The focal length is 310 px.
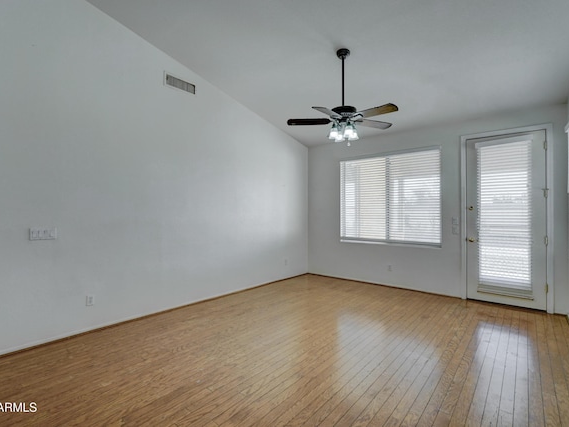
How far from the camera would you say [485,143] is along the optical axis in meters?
4.54

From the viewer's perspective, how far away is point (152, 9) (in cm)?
341

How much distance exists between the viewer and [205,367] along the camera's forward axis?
2706 millimetres

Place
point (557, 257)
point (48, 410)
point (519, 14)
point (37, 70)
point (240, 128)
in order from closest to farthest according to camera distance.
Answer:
1. point (48, 410)
2. point (519, 14)
3. point (37, 70)
4. point (557, 257)
5. point (240, 128)

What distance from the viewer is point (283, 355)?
2.93 m

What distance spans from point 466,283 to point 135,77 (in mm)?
5564

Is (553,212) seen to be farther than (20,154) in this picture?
Yes

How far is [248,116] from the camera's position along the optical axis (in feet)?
17.9

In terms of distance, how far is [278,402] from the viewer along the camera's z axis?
86.4 inches

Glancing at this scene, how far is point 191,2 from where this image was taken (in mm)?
3217

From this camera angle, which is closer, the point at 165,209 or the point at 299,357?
the point at 299,357

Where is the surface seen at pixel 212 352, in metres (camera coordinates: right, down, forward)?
(-0.71, 1.36, 3.00)

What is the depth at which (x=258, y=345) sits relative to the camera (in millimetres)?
3162

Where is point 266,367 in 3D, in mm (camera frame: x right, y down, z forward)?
(-158, 1363, 2703)

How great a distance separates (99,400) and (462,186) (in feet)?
16.9

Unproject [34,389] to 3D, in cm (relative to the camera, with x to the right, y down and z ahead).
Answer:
(-194, 137, 238)

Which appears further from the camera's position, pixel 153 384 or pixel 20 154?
pixel 20 154

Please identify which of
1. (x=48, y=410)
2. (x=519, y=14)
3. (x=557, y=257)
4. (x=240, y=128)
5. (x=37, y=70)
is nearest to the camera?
(x=48, y=410)

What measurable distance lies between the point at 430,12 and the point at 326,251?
4.60 m

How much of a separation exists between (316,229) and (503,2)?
4771mm

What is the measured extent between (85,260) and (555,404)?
448cm

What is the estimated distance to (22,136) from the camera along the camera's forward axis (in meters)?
3.06

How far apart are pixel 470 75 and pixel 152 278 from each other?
4719mm
